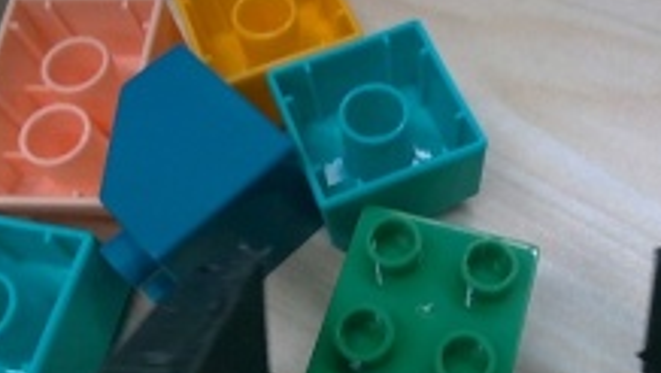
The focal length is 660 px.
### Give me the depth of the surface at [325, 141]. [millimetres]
133 millimetres or so.

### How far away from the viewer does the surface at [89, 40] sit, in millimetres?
About 139 millimetres.

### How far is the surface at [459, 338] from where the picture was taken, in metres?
Roughly 0.099 metres from the viewpoint.

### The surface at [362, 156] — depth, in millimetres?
About 123 millimetres from the camera.

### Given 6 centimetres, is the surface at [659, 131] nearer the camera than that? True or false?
false

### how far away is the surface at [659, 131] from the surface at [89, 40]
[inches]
4.7 inches

